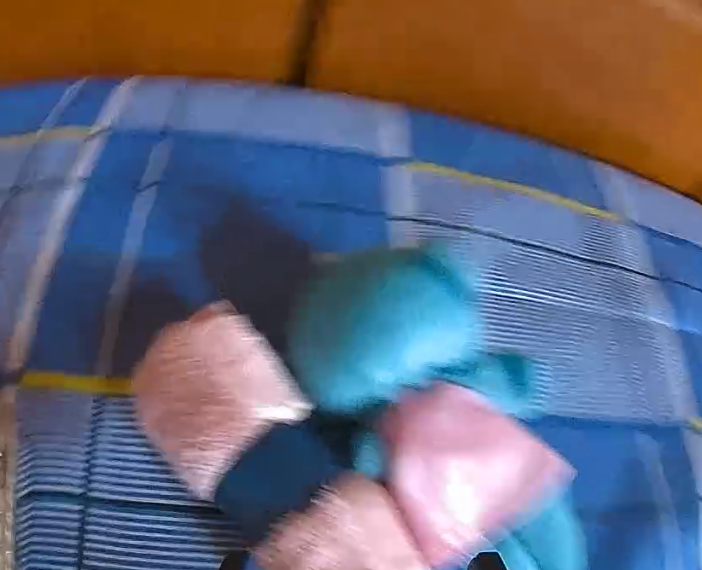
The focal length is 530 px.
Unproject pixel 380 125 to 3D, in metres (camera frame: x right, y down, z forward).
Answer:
(0.019, -0.107, 0.337)

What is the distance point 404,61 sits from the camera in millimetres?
342

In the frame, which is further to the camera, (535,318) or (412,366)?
(535,318)

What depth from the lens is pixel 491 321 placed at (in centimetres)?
26.2

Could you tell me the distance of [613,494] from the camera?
0.22 meters

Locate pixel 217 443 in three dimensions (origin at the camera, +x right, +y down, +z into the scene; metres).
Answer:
(-0.044, 0.050, 0.161)

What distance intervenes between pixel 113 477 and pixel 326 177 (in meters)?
0.19

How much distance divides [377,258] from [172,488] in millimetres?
114

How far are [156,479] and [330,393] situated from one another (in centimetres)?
7.5

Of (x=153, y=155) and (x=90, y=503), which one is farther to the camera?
(x=153, y=155)

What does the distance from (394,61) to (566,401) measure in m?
0.25

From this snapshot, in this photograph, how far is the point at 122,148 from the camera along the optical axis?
0.28 metres

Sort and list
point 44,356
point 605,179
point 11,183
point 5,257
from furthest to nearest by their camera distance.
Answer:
point 605,179 → point 11,183 → point 5,257 → point 44,356

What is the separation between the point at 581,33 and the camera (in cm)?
31.1

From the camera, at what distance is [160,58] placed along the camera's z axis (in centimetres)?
32.5

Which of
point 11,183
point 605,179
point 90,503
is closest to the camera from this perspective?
point 90,503

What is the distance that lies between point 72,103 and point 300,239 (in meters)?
0.19

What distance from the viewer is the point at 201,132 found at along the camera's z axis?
0.976 feet

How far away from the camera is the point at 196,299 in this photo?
22.9 centimetres

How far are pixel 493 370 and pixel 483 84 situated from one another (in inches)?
9.90

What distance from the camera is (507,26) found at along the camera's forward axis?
31.4 cm

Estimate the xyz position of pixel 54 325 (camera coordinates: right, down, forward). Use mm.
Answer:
(-130, 11, 205)

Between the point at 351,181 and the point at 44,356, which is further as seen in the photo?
the point at 351,181
